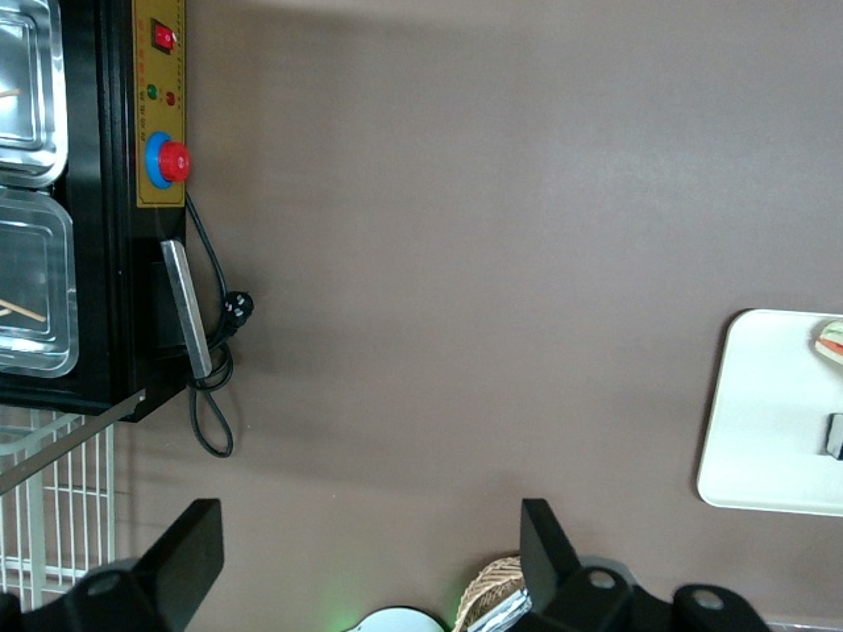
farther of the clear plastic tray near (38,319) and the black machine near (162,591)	clear plastic tray
